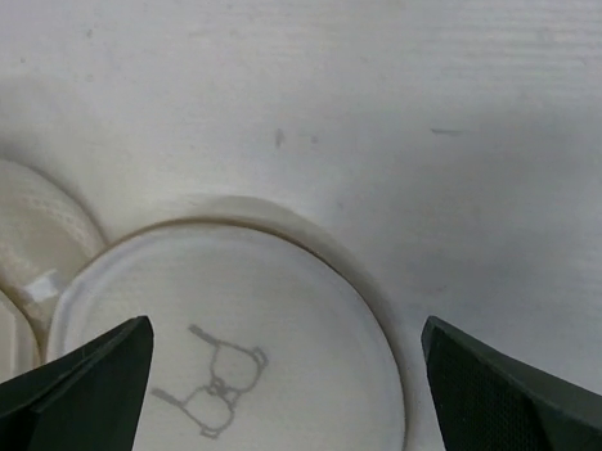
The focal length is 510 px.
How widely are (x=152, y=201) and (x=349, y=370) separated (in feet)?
0.380

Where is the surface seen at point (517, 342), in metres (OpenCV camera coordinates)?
(0.079, 0.043, 0.183)

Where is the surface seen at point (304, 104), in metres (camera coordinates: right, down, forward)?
(0.001, -0.046, 0.195)

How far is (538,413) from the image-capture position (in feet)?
0.264

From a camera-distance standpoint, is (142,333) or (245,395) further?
(245,395)

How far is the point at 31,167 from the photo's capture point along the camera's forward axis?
255 millimetres

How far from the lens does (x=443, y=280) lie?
0.188 meters

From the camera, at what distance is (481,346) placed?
11.8 cm

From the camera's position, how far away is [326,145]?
7.68 inches

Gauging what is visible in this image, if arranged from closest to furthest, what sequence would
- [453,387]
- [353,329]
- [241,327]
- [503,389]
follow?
1. [503,389]
2. [453,387]
3. [353,329]
4. [241,327]

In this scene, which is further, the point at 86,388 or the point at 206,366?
the point at 206,366

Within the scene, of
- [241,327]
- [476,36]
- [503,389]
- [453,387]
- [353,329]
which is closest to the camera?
[503,389]

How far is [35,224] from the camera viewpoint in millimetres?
253

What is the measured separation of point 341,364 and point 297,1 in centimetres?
14.3

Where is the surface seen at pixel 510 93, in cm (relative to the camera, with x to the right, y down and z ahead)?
(6.8, -4.3, 16.8)

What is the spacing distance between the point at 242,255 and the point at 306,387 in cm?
6.5

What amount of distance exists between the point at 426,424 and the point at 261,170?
123 mm

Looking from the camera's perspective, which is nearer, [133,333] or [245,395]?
[133,333]

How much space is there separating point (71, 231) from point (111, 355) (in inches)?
6.13

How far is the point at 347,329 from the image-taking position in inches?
8.12

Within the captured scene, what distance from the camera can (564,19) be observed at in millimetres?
159

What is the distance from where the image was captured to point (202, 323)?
0.234m

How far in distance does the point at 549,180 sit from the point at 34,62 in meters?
0.230
